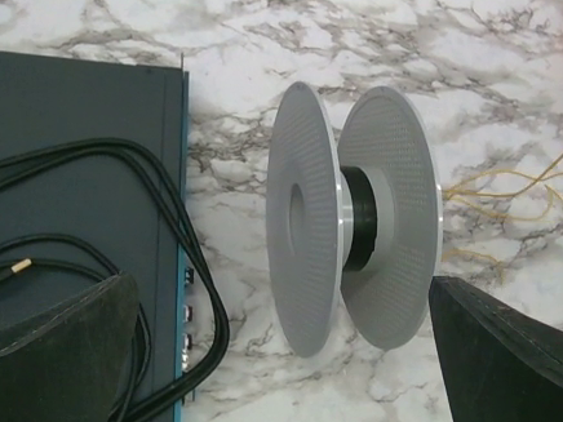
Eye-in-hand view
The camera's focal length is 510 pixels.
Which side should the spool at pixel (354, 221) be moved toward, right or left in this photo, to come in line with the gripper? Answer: left
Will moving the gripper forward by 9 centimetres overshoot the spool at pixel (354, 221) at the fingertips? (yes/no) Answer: no
